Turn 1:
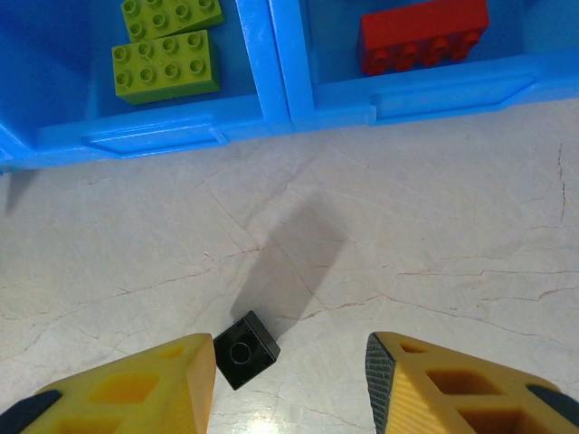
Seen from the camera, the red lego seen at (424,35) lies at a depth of 7.3 in.
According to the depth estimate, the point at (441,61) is 8.3 in from the camera.
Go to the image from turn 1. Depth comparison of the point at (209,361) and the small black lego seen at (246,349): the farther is the small black lego seen at (246,349).
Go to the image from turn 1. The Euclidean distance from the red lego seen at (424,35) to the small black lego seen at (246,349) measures 7.8 in.
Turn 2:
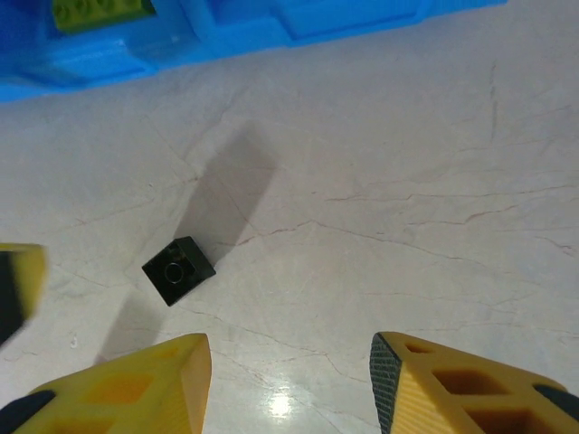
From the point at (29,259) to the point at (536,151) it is 10.5 in.
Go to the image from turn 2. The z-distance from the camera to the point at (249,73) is 9.0 in.
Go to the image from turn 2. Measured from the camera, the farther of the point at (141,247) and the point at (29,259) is the point at (141,247).
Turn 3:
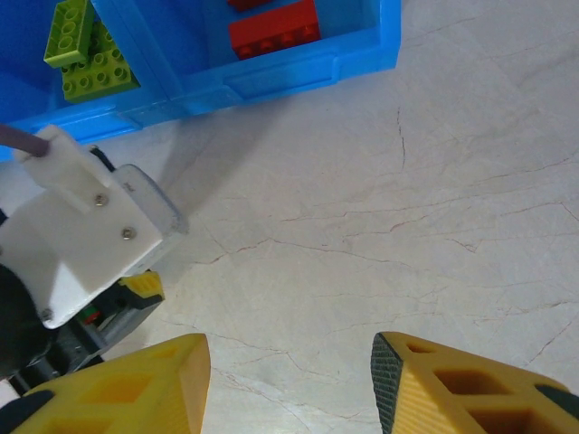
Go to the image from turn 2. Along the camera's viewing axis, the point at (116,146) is 9.9 in out.
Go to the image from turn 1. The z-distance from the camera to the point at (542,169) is 8.2 in.
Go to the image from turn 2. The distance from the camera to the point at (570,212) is 7.6 in.
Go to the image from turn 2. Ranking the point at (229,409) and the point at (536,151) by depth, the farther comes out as the point at (229,409).
